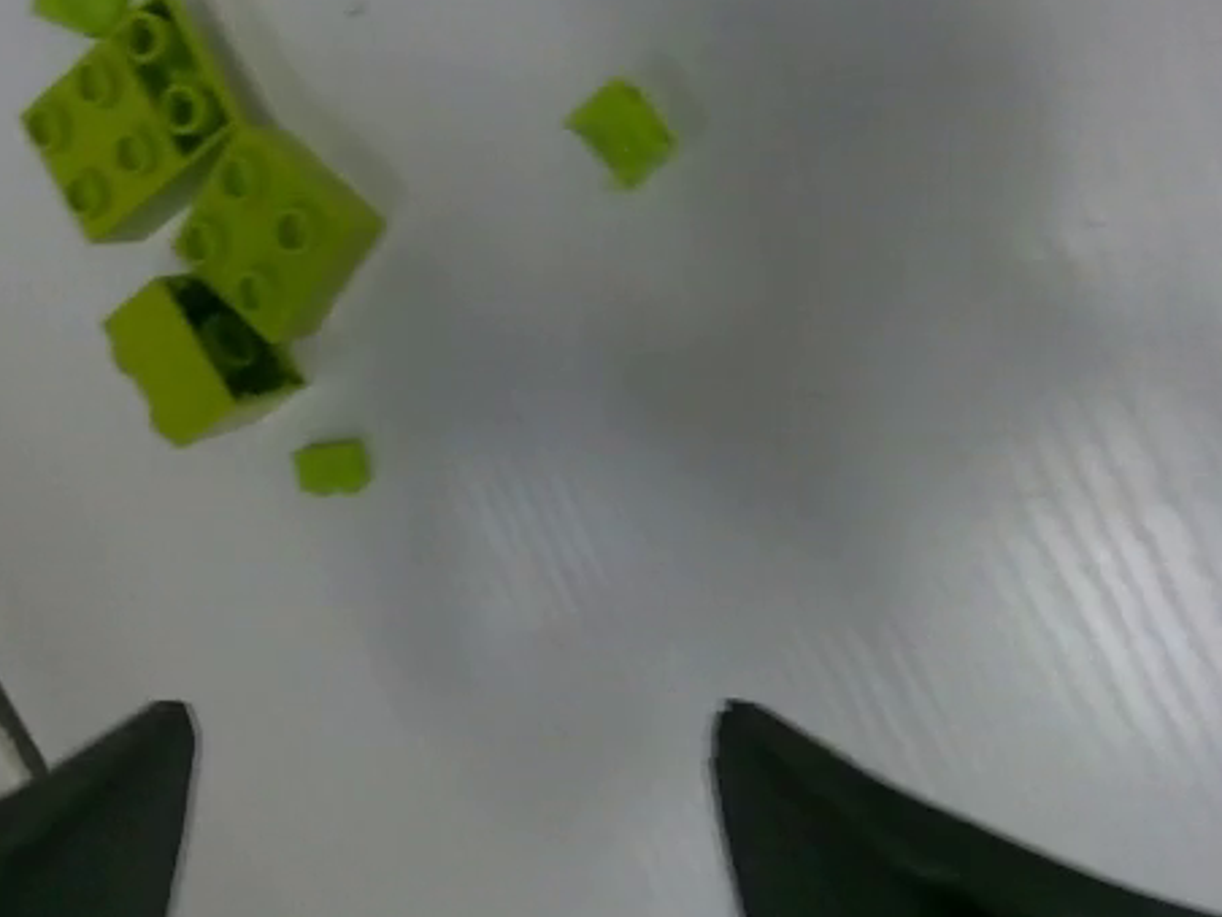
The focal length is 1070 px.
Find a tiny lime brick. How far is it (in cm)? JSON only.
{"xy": [623, 128], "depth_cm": 19.3}
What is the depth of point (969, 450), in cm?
20.1
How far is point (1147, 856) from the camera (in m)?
0.211
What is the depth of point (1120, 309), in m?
0.185
